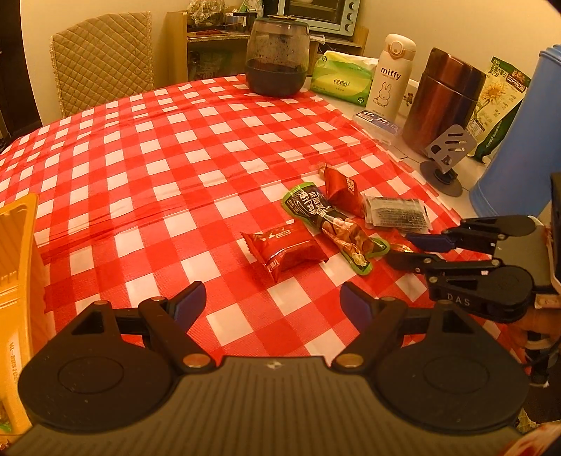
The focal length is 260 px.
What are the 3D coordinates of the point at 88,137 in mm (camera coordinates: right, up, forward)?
(-307, 140, 339)

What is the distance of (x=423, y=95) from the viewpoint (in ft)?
1.19

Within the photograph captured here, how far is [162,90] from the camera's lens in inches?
18.90

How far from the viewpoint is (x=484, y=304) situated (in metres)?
0.13

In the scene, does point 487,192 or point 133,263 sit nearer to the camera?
point 133,263

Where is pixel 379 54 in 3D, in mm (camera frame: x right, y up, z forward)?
(526, 828, 1025)

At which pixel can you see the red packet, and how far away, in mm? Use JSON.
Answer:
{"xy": [286, 247], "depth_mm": 212}

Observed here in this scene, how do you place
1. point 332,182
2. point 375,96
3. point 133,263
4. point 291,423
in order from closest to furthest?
1. point 291,423
2. point 133,263
3. point 332,182
4. point 375,96

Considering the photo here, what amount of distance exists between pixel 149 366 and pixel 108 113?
20.30 inches

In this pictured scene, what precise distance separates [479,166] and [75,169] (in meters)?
0.76

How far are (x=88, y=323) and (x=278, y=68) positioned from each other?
0.49m

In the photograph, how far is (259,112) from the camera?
0.43 meters

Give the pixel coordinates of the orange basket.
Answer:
(17, 280)

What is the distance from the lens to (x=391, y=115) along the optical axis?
453 mm

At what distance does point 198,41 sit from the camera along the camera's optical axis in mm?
758

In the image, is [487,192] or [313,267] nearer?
[313,267]

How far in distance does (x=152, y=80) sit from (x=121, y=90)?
139 mm

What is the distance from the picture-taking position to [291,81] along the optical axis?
457 mm

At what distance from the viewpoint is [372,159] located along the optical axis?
363 millimetres
